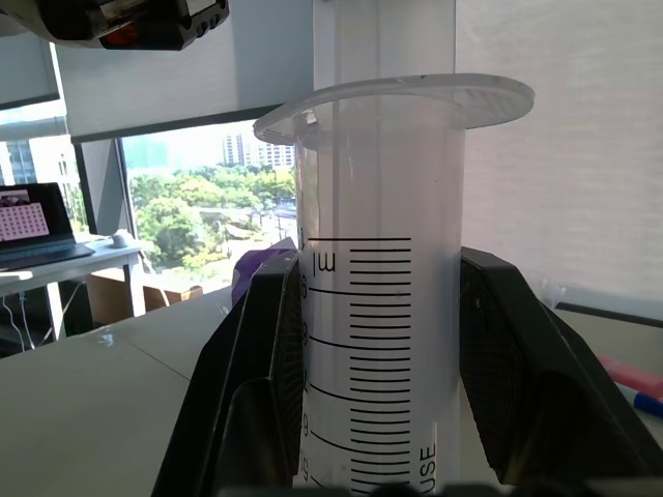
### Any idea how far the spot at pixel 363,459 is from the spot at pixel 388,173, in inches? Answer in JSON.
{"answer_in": 2.3}

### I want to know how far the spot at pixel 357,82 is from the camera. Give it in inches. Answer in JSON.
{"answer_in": 3.0}

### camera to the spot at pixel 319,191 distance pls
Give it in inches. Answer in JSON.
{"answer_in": 3.4}

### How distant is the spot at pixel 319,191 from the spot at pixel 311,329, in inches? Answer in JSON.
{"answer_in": 1.1}

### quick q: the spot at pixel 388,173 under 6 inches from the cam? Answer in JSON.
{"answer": true}

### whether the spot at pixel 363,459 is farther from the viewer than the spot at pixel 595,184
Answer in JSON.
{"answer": false}

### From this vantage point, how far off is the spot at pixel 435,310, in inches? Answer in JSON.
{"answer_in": 3.2}

